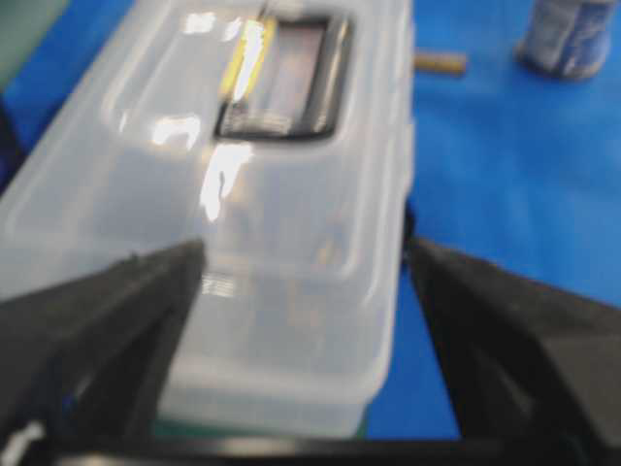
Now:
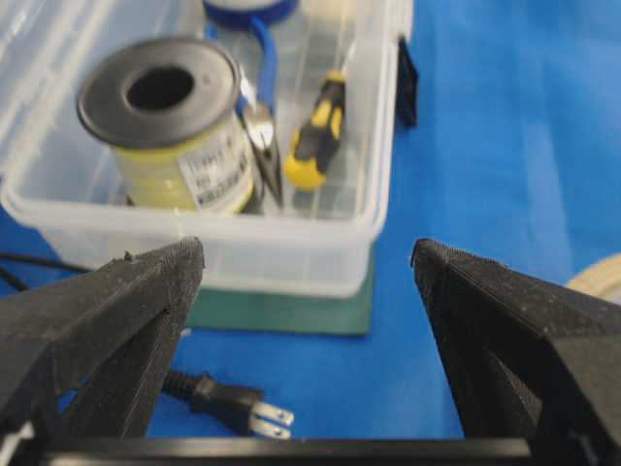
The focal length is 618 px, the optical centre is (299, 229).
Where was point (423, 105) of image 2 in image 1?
hidden
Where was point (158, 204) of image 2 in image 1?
hidden
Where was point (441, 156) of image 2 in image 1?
hidden
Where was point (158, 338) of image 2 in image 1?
on the gripper
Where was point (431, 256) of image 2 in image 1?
on the gripper
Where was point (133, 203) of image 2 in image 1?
hidden
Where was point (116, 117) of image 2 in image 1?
hidden
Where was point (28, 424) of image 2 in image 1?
on the gripper
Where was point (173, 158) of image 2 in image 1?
hidden
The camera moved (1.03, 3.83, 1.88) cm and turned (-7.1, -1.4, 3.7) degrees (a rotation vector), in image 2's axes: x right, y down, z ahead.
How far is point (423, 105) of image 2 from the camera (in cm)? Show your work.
Same point in image 1: hidden, so can't triangulate
Depth: about 42.1 cm
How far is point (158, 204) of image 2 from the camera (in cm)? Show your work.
Same point in image 1: hidden, so can't triangulate
Depth: about 33.3 cm
